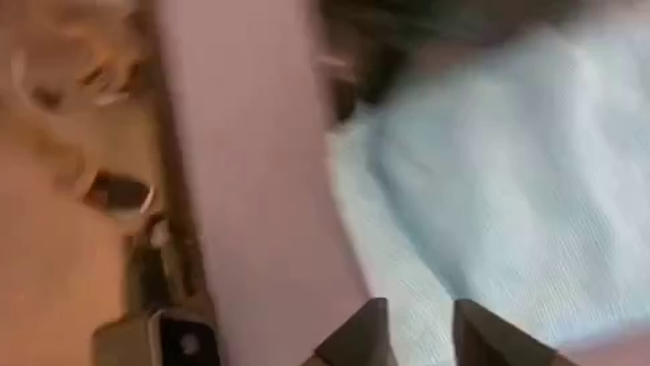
Operator: by how far is the cloth at (570, 183) above or below the gripper axis in the wrist cam image
Robot: 0.3 inches up
Operator: In order to align with the cloth at (570, 183), should the arm translate left or right?
Robot: Right
Operator: How far is it, along the gripper's heading, from the fingertips to the cloth at (570, 183)?
Robot: 4.6 inches
